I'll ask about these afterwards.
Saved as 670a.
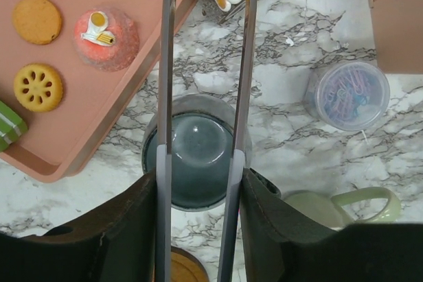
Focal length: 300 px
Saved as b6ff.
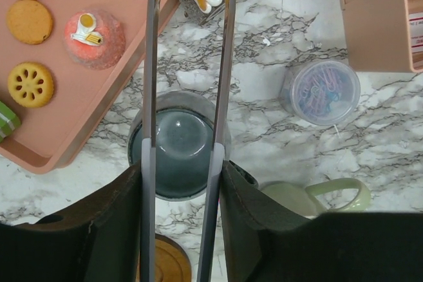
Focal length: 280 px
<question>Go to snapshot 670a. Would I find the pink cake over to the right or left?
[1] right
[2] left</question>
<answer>[2]</answer>
